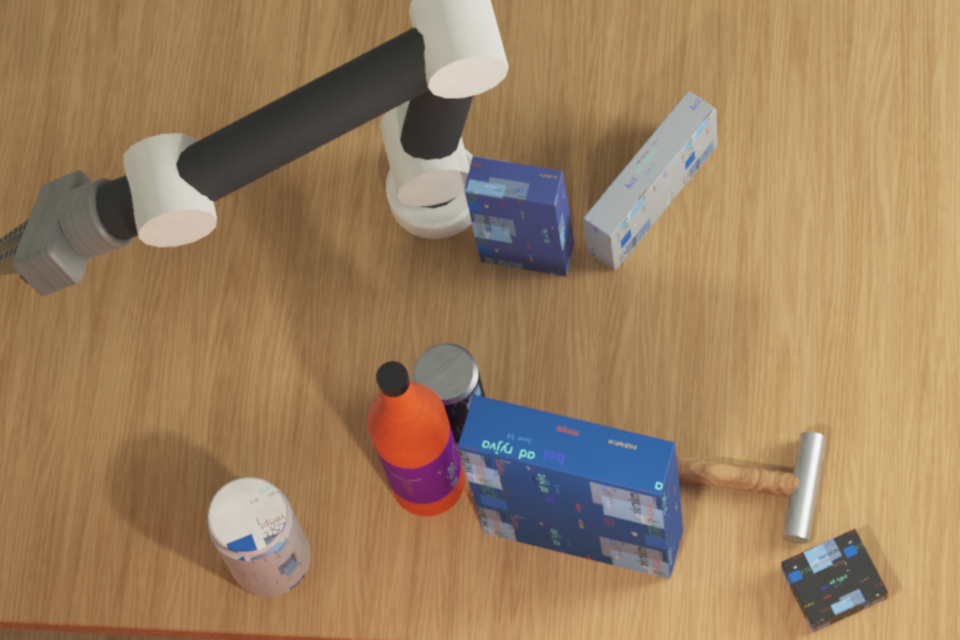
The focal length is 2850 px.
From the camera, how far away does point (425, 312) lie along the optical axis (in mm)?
2981

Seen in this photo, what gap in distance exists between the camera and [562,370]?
294.2cm

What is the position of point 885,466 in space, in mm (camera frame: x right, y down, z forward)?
(409, 148, 2870)

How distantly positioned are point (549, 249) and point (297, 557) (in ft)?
1.344

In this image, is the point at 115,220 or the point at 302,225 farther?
the point at 302,225

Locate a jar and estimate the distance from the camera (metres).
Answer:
(258, 536), 2.749 metres

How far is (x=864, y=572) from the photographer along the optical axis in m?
2.801

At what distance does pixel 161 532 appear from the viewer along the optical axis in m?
2.917

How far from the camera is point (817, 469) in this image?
9.362ft

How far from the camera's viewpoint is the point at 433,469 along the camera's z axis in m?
2.778

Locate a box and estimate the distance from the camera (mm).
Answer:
(834, 580), 2801 mm

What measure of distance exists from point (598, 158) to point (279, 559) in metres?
0.573

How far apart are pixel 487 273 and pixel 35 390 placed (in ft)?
1.609

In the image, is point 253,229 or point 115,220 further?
point 253,229

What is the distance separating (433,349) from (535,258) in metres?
0.184

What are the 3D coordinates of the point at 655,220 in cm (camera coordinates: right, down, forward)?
(18.5, -10.5, 299.3)

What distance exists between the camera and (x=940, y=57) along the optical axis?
9.960 ft

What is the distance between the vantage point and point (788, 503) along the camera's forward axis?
2847 millimetres
